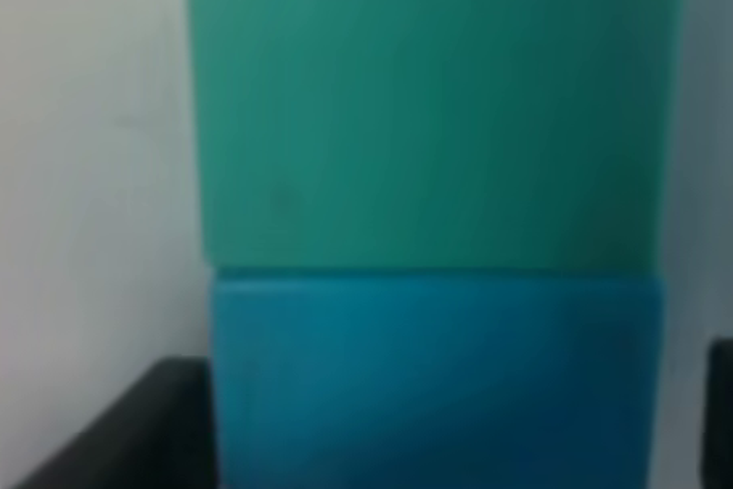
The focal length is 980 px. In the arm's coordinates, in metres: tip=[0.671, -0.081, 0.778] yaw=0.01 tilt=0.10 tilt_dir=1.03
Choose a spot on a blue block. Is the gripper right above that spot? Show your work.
Blue block: pixel (438, 399)
Where the gripper would land: (436, 394)
Offset right in the image ≈ -0.003 m
Offset up in the image ≈ 0.015 m
Image right, in the arm's axes = (cos(yaw), sin(yaw)) = (cos(0.01), sin(0.01)) = (1.000, 0.010)
Image up, in the arm's axes = (-sin(yaw), cos(yaw)) = (-0.010, 1.000)
Move = offset right · image right + offset up · image up = -0.003 · (1.000, 0.010) + 0.015 · (-0.010, 1.000) = (-0.003, 0.015) m
New position = tip + move = (0.671, -0.081) + (-0.003, 0.015) = (0.668, -0.066) m
Length of the move = √((-0.003)² + 0.015²) = 0.015 m
Lined up (within 0.02 m)? 0.015 < 0.02, so yes
